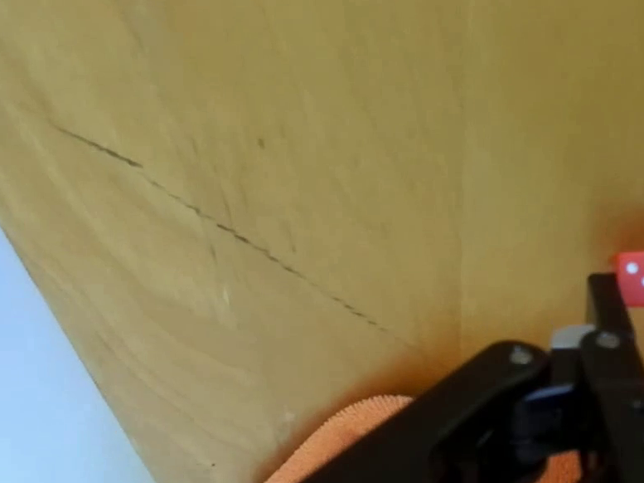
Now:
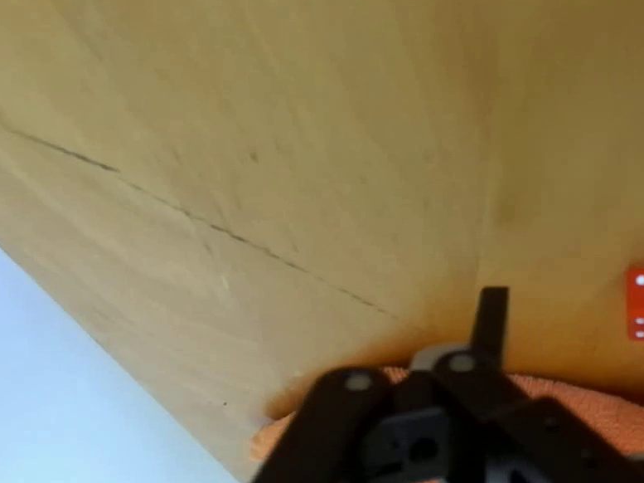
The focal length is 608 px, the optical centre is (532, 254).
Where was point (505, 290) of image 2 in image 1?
moved
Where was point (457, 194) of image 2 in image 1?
[439, 174]
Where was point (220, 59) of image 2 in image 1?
[240, 42]
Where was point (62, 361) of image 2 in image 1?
[58, 412]
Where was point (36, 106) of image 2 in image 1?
[81, 100]
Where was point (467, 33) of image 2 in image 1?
[441, 4]
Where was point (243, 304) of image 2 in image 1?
[241, 322]
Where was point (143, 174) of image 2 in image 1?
[163, 169]
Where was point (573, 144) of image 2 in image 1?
[537, 112]
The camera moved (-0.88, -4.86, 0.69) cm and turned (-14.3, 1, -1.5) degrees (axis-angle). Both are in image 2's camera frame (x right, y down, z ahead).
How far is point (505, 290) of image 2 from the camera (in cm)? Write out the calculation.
Match in image 1: it moved, so can't triangulate
Estimated depth ≈ 15.4 cm
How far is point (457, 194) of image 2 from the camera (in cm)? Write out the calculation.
Match in image 1: (439, 174)
Lens distortion: small
Without the rotation = (439, 174) rotated by (14.3, -1, 1.5) degrees = (426, 8)
Disparity in y = 8 - 194 = -186 px
Pixels from centre = 8 - 254 = -246 px
Depth = (focal length * move down - pixels from centre * move ahead) / disparity = (608 * (-4.86) - (-246) * 0.69) / (-186) = (-2954.88 - (-169.74)) / (-186) = -2785.14 / (-186) = 15.0 cm
